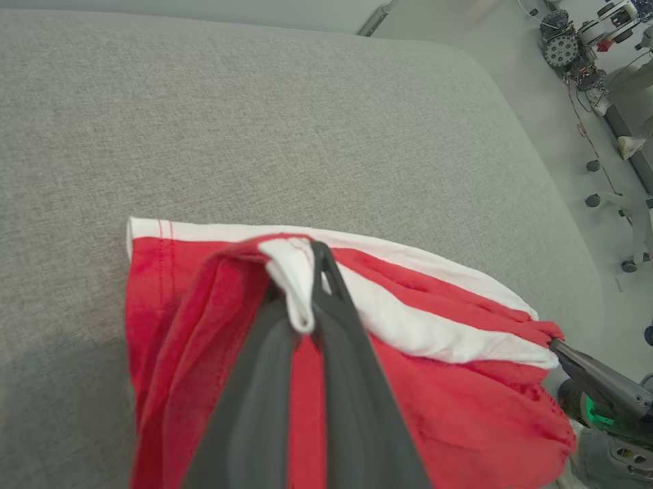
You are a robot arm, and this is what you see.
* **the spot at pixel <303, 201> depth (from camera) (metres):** 0.201
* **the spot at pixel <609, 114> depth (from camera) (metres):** 2.278
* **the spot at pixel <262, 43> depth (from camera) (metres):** 0.241
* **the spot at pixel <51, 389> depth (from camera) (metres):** 0.105
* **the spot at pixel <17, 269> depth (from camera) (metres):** 0.110
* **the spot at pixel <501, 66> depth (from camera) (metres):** 1.656
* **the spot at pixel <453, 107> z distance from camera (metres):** 0.378
